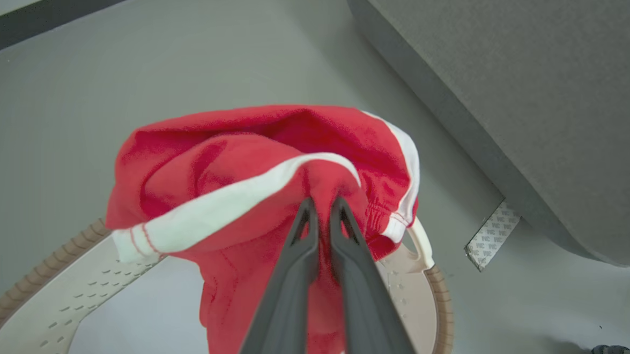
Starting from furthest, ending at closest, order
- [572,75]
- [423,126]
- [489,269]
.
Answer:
[423,126] > [489,269] > [572,75]

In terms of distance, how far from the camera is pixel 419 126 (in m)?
0.432

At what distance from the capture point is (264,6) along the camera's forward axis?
1.502 feet

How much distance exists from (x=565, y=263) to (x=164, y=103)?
0.669 meters

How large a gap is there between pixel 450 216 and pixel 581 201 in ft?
0.506

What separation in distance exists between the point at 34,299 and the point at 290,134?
206 millimetres

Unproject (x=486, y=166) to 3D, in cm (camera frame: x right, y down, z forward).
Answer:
(24.0, -1.4, 36.1)

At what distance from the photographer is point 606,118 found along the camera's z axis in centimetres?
21.2

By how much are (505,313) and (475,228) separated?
0.415ft

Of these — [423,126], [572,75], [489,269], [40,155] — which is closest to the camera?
[572,75]

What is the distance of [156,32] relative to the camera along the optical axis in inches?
15.90

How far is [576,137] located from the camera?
0.238m

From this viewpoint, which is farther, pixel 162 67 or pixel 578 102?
pixel 162 67

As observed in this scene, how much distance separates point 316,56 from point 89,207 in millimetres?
390

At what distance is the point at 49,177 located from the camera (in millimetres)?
314

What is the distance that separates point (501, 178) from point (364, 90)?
9.54 inches

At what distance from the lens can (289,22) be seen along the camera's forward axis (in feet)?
1.497

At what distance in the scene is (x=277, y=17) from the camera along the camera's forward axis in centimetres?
45.5

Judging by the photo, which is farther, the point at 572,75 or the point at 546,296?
the point at 546,296

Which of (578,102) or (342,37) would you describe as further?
(342,37)

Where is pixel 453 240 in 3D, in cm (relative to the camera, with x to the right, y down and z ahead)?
(20.6, 9.4, 38.0)

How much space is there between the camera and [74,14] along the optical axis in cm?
37.7

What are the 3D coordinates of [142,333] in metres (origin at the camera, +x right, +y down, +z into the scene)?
(-0.157, 0.143, 0.229)
